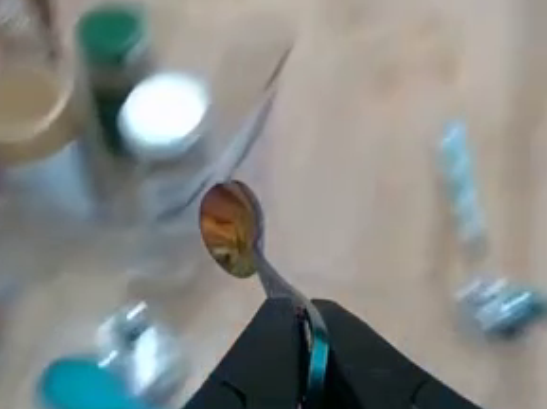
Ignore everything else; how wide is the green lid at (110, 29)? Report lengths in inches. 1.5 inches
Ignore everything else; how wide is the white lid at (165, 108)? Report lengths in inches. 1.8 inches
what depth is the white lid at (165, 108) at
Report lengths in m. 0.330 meters
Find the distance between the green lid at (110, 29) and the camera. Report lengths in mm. 365 millimeters
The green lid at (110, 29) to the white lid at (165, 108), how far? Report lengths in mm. 74 millimeters
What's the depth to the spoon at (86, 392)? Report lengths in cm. 34.3 centimeters
